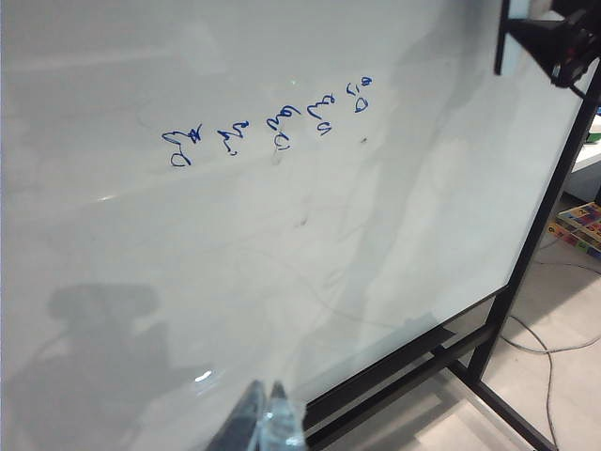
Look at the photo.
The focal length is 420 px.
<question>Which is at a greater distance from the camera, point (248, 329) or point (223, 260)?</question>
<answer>point (248, 329)</answer>
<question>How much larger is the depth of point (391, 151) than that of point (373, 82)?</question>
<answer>0.07 metres</answer>
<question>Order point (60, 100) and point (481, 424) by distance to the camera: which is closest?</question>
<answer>point (60, 100)</answer>
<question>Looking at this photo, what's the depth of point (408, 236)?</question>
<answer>0.65 metres</answer>
